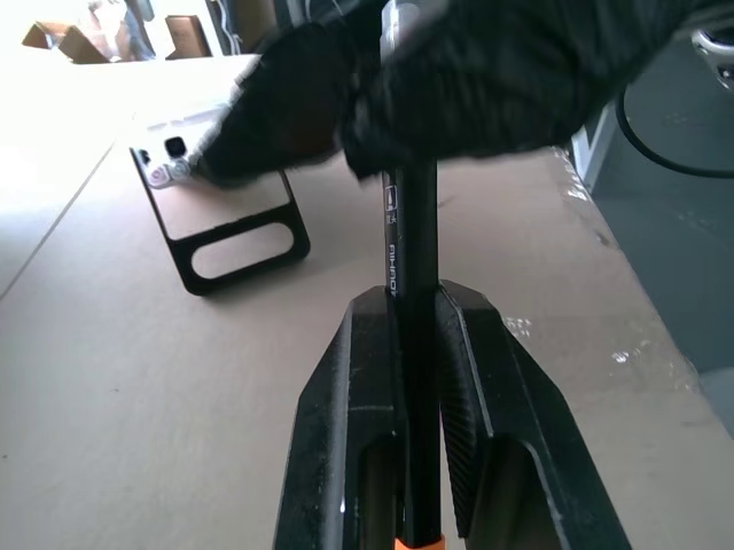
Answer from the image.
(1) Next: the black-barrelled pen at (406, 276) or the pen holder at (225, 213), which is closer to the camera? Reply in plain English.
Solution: Pretty sure it's the black-barrelled pen.
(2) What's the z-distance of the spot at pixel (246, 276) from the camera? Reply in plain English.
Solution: Roughly 264 mm.
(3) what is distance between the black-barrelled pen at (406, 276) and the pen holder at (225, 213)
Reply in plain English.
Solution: The distance is about 181 mm.
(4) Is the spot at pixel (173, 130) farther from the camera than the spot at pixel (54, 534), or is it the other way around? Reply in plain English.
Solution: Probably the spot at pixel (173, 130).
